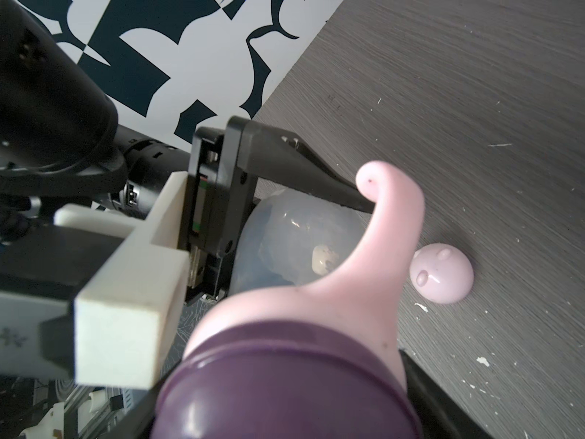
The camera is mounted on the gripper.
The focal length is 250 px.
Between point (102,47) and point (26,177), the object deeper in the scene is point (102,47).
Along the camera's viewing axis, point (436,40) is 15.0 inches out.
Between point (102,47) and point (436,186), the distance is 23.6 inches.
